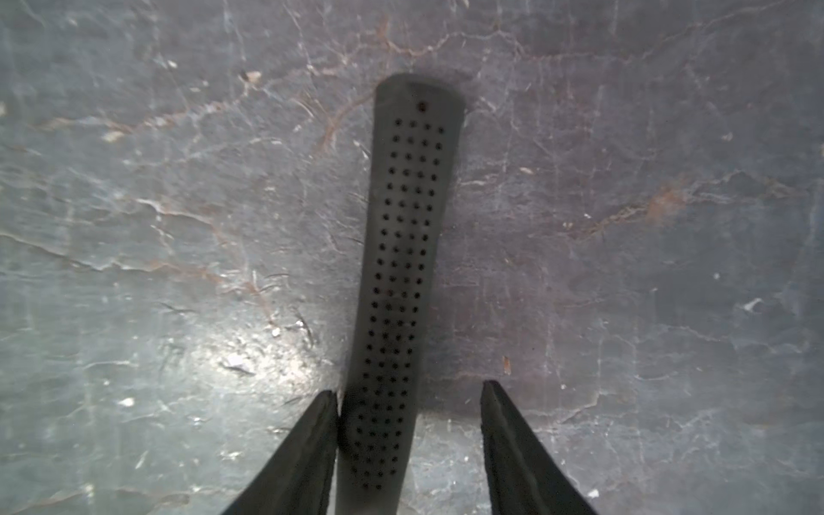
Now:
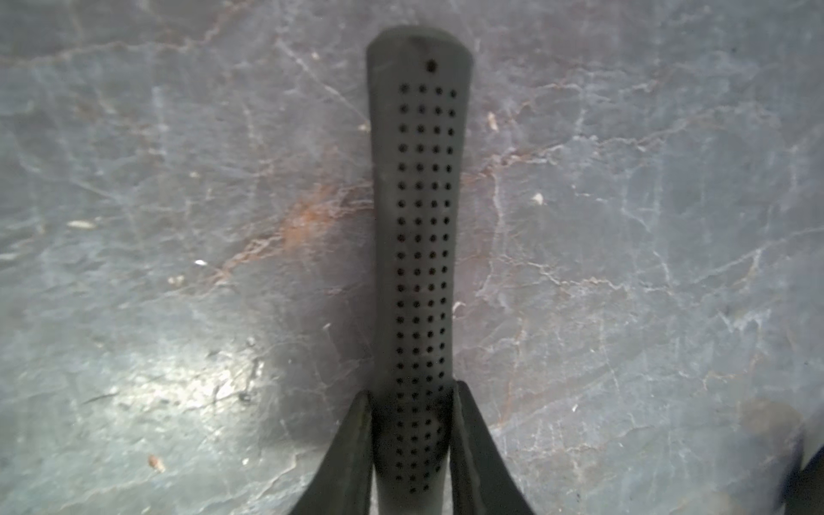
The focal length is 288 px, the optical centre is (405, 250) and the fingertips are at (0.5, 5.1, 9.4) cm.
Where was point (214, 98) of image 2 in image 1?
[634, 98]
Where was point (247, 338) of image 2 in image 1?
[597, 283]
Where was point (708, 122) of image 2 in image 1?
out of view
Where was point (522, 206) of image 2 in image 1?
out of view
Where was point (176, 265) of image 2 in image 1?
[571, 214]
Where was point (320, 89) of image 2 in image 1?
[704, 103]
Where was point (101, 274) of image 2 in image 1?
[526, 208]
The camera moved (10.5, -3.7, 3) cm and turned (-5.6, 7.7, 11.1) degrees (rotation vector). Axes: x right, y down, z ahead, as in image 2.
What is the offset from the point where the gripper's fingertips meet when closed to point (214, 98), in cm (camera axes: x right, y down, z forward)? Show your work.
In image 1: (634, 98)
Lens distortion: small
Corrected for the turn = (634, 98) rotated by (5.6, -7.7, -11.1) degrees = (555, 38)
Shift in x = 555 - 214 = 341 px
Pixels from centre = 555 - 405 = 150 px
Depth = (focal length · move right - pixels from centre · move ahead) / shift = (288 · 10.5 - 150 · 3) / 341 = (3024 - 450) / 341 = 2574 / 341 = 7.5 cm
Right of the camera ≈ -5.0 cm
Down from the camera ≈ -3.7 cm
From the fingertips = (right, down, depth) - fingertips = (-5.0, -3.7, 7.5) - (0.5, 5.1, 9.4) = (-5.5, -8.8, -1.9) cm
Between the fingers? no
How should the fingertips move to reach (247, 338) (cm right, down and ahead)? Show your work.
In image 1: (597, 283)
Lens distortion: small
Corrected for the turn = (597, 283) rotated by (5.6, -7.7, -11.1) degrees = (545, 222)
Shift in x = 545 - 247 = 298 px
Pixels from centre = 545 - 405 = 140 px
Depth = (focal length · move right - pixels from centre · move ahead) / shift = (288 · 10.5 - 140 · 3) / 298 = (3024 - 420) / 298 = 2604 / 298 = 8.7 cm
Right of the camera ≈ -4.8 cm
Down from the camera ≈ 2.5 cm
From the fingertips = (right, down, depth) - fingertips = (-4.8, 2.5, 8.7) - (0.5, 5.1, 9.4) = (-5.3, -2.6, -0.7) cm
Between the fingers? no
